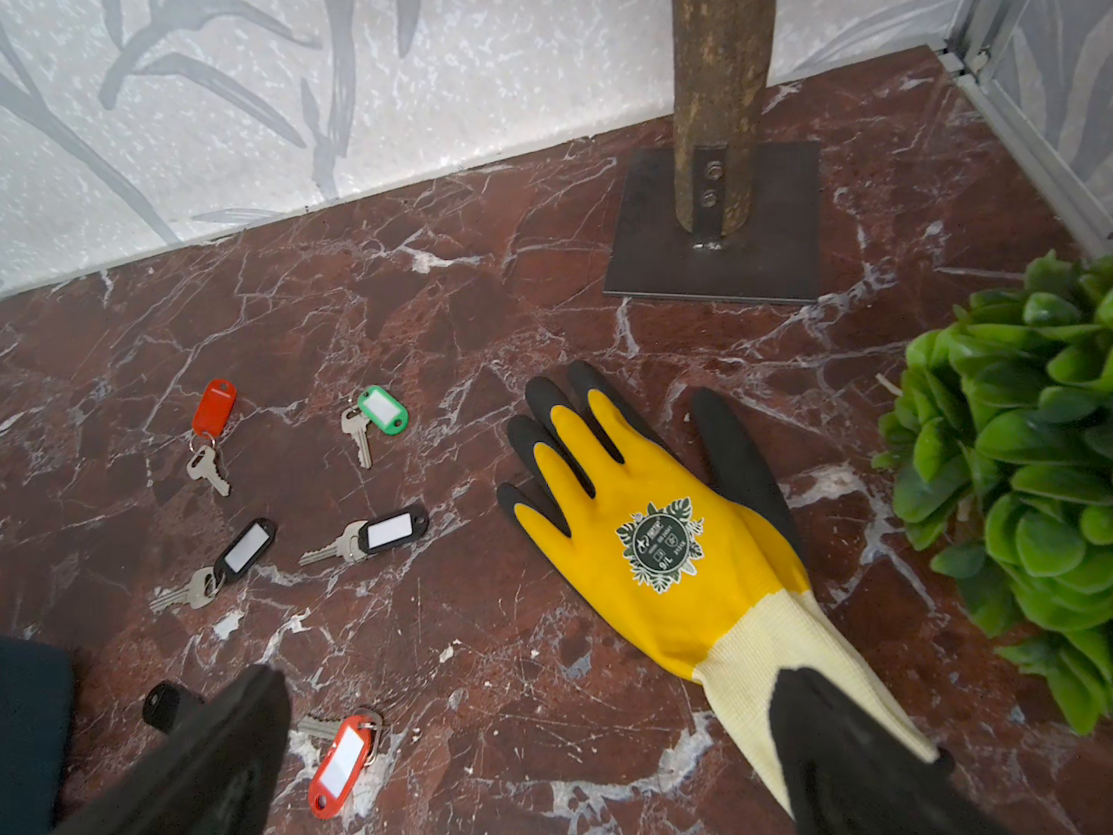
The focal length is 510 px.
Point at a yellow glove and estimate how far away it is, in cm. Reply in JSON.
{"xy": [692, 573], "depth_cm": 25.9}
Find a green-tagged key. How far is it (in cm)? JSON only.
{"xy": [379, 405], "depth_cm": 38.6}
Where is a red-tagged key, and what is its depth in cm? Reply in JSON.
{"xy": [213, 412], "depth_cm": 41.5}
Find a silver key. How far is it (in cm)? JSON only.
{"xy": [203, 462], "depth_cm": 40.5}
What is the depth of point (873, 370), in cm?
31.0
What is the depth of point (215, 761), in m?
0.07
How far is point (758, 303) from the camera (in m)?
0.35
